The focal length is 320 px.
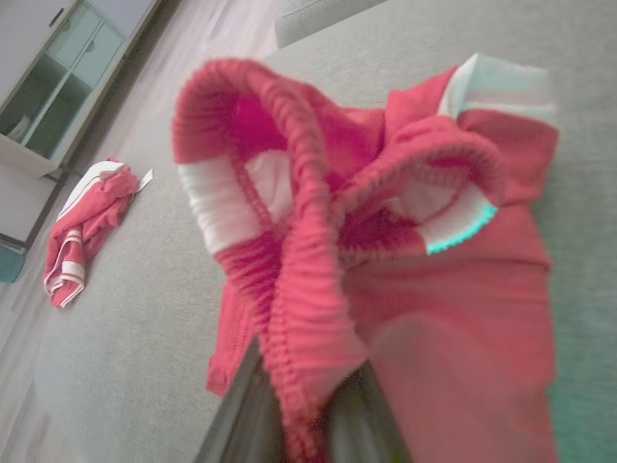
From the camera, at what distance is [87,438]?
279mm

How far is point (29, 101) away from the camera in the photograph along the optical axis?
177.4 centimetres

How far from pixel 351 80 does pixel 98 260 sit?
361 mm

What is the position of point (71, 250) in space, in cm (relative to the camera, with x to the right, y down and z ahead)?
(-29.9, 2.4, 38.7)

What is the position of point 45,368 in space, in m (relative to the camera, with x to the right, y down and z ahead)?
(-0.342, 0.177, 0.383)

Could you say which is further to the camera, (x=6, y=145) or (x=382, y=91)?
(x=6, y=145)

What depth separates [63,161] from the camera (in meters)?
1.802

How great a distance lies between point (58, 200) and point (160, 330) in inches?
90.44

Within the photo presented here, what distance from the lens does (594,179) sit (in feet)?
0.437

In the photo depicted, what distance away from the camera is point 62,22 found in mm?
1795

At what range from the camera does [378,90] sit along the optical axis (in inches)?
9.16

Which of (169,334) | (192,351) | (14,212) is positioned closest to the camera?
(192,351)

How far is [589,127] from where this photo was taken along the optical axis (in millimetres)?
144

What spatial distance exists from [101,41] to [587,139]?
8.438ft

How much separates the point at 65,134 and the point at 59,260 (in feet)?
6.468

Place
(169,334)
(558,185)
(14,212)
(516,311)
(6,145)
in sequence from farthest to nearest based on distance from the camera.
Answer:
(14,212)
(6,145)
(169,334)
(558,185)
(516,311)

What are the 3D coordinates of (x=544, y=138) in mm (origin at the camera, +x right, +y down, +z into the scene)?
(92, -36, 126)

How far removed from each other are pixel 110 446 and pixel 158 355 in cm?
9.9

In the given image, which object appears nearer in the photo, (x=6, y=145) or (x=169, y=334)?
(x=169, y=334)

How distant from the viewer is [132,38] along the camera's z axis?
2.138 meters

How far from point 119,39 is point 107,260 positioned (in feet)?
7.671

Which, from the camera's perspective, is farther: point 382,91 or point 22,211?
point 22,211

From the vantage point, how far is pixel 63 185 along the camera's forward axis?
2.067m
